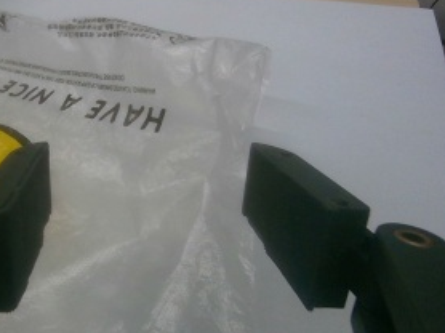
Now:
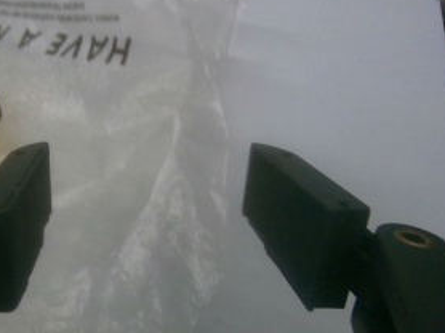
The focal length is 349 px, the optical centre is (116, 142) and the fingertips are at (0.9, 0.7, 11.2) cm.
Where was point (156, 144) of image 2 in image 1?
[187, 207]
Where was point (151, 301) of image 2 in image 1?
out of view
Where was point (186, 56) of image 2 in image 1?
[216, 129]
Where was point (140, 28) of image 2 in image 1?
[174, 100]
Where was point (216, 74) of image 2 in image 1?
[242, 144]
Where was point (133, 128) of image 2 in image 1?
[166, 191]
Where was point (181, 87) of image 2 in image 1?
[211, 156]
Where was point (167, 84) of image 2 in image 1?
[198, 152]
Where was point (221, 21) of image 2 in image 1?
[247, 97]
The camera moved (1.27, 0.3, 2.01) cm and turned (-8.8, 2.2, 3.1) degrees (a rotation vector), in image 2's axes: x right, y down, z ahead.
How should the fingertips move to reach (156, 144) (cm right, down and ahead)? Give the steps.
In image 1: (187, 207)
Lens distortion: small
Corrected for the turn = (187, 207) rotated by (8.8, -2.2, -3.1) degrees = (174, 149)
Parallax in x = 174 - 156 = 18 px
Pixels from centre = 174 - 116 = 58 px
Depth = (focal length * move right - pixels from centre * move ahead) / parallax = (349 * 1.27 - 58 * 2.01) / 18 = (443.23 - 116.58) / 18 = 326.65 / 18 = 18.1 cm
Right of the camera = (x - centre x) * depth / focal length = (156 - 116) * 18.1 / 349 = 2.1 cm
Down from the camera = (y - centre y) * depth / focal length = (144 - 142) * 18.1 / 349 = 0.1 cm
Offset = (right, down, depth) - fingertips = (2.1, 0.1, 18.1) - (0.9, 0.7, 11.2) = (1.2, -0.6, 6.9) cm
Between the fingers? no
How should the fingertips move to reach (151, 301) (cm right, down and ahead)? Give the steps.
In image 1: out of view, so can't triangulate
Depth by eye ≈ 14.0 cm
Right of the camera = (x - centre x) * depth / focal length = (151 - 116) * 14.0 / 349 = 1.4 cm
Down from the camera = (y - centre y) * depth / focal length = (301 - 142) * 14.0 / 349 = 6.4 cm
Offset = (right, down, depth) - fingertips = (1.4, 6.4, 14.0) - (0.9, 0.7, 11.2) = (0.5, 5.7, 2.8) cm
Between the fingers? no
